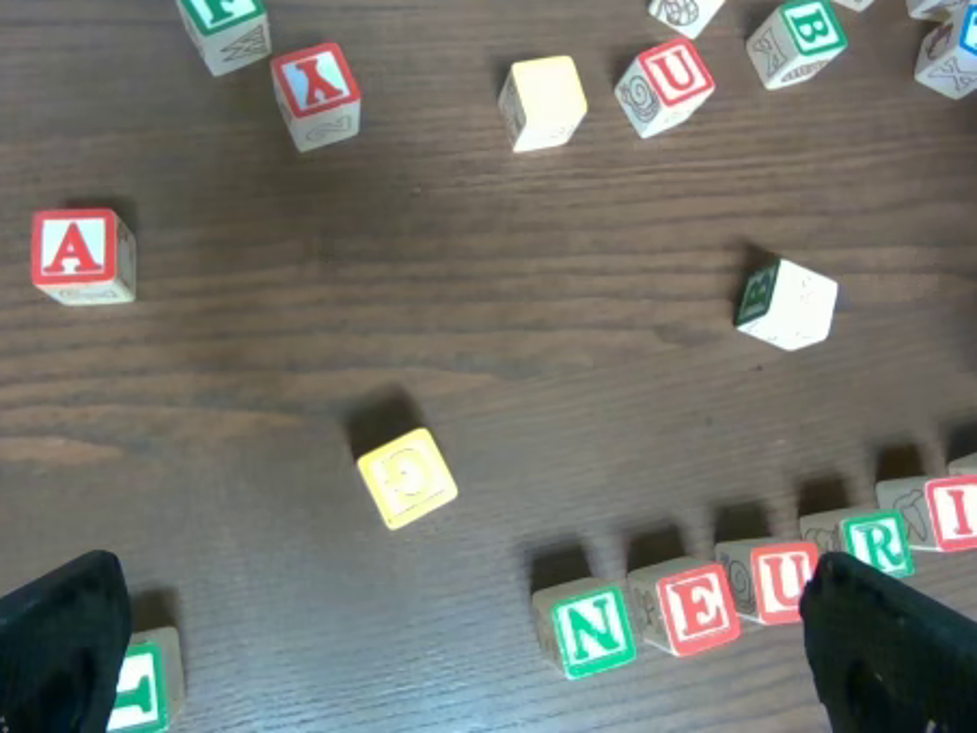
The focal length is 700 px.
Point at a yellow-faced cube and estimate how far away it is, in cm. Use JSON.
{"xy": [408, 481], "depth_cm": 27.1}
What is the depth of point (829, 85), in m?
0.38
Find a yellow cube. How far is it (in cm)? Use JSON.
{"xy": [544, 104], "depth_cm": 31.3}
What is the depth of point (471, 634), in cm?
29.2
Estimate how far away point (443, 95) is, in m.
0.34
